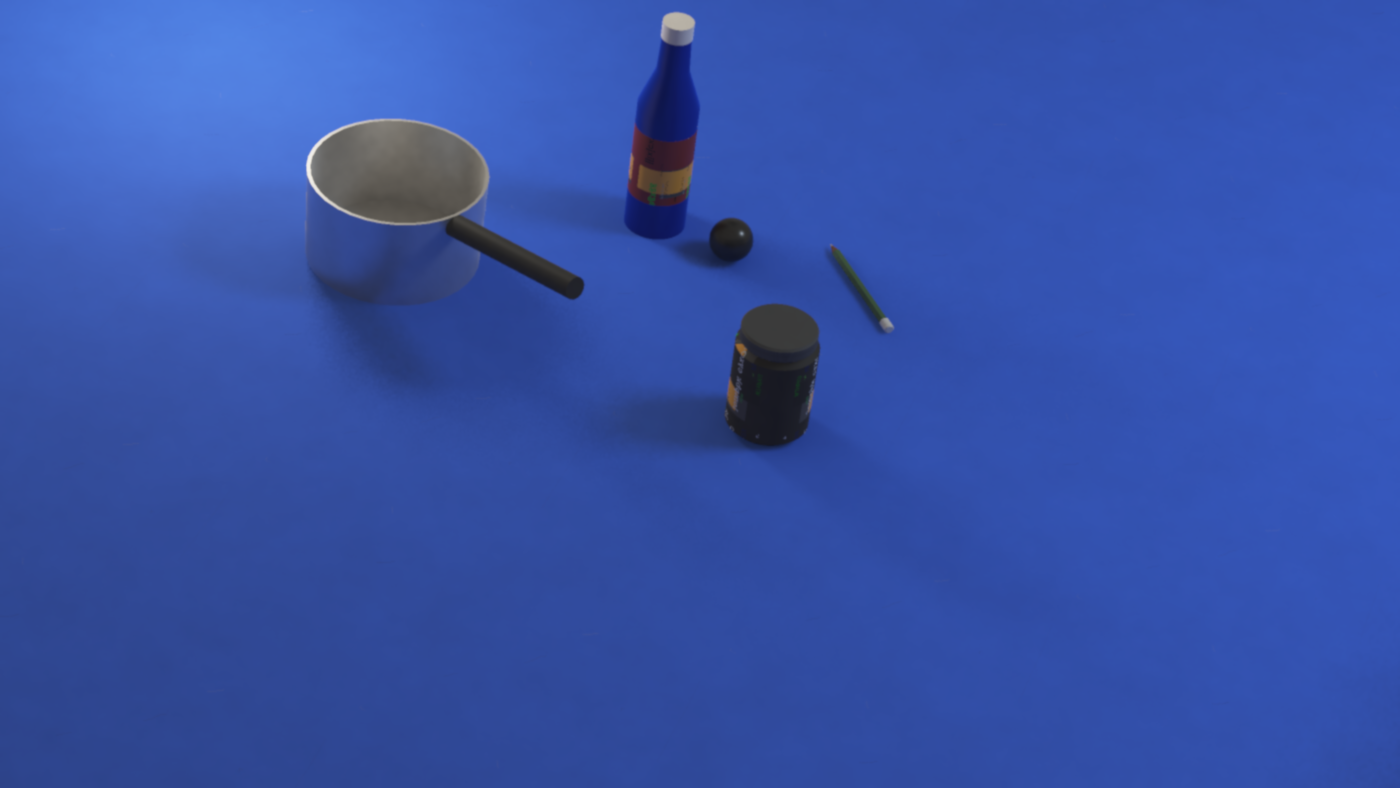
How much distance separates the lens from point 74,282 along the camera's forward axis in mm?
3502

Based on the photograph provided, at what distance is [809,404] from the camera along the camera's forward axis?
341.5cm

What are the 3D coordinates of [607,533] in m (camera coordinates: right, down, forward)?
(-0.081, 0.122, 3.305)

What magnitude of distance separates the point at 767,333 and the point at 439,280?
1.129 ft

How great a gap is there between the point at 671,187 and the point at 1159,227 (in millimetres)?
504

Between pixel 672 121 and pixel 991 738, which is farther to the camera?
pixel 672 121

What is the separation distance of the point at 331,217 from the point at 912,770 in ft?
2.597

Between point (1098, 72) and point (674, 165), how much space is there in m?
0.586

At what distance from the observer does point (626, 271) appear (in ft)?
11.831

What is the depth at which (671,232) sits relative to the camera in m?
3.651

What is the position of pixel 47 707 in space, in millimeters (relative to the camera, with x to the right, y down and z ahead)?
(-528, 253, 3064)

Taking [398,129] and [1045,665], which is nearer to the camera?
[1045,665]

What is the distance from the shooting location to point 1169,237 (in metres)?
3.745

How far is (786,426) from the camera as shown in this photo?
3.406 m

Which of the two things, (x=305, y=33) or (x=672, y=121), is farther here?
(x=305, y=33)

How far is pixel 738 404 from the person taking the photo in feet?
11.166

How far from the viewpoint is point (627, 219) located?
3.657 m
